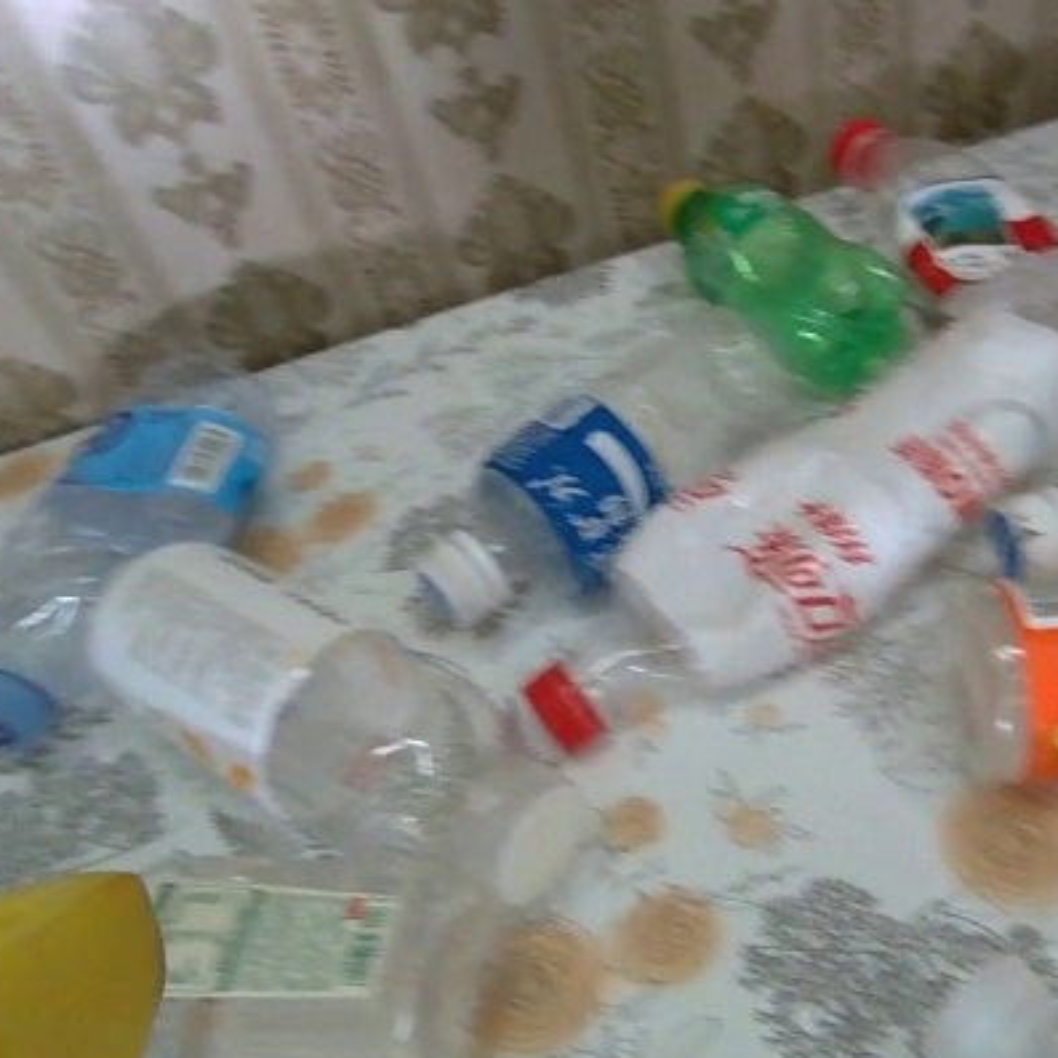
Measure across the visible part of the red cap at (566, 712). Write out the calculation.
Actual size ≈ 2.9 cm
Endpoints: (538, 676), (592, 745)
Apparent size = √((592 − 538)² + (745 − 676)²) = 88 px
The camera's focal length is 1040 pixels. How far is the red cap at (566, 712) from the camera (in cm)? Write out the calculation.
Distance from the camera = focal length × actual size / apparent size = 1040 × 2.9 / 88 = 34.3 cm
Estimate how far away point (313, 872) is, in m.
0.274
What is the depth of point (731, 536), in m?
0.361
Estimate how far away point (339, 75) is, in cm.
49.5
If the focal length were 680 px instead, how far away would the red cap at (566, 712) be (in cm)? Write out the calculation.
Distance from the camera = focal length × actual size / apparent size = 680 × 2.9 / 88 = 22.4 cm
